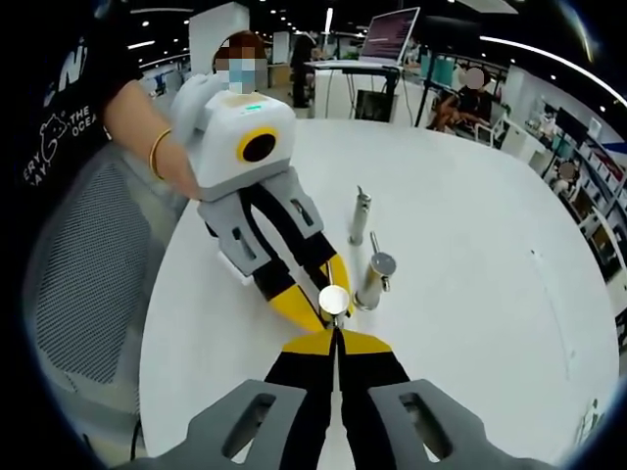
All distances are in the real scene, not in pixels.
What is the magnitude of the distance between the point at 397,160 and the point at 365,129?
0.16 meters

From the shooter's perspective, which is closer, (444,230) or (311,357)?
(311,357)

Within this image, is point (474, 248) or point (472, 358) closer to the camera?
point (472, 358)

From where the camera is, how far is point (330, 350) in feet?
0.28

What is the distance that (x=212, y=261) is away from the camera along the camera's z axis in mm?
210

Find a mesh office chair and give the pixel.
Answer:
[89,284]

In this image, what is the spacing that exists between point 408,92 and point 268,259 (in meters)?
2.15

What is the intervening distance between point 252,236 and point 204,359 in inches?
5.03

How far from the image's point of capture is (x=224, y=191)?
12.8cm

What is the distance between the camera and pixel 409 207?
283 millimetres

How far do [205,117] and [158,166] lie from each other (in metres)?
0.12

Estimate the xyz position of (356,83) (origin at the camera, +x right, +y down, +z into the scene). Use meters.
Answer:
(0.282, -1.491, 1.572)

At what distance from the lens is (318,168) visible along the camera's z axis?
0.33m

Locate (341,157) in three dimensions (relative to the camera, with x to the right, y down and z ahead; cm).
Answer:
(2.7, -15.1, 36.3)

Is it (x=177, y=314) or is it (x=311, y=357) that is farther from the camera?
(x=177, y=314)

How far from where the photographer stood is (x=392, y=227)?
255mm

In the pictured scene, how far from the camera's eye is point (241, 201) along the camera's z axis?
0.465 feet

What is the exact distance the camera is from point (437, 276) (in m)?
0.21
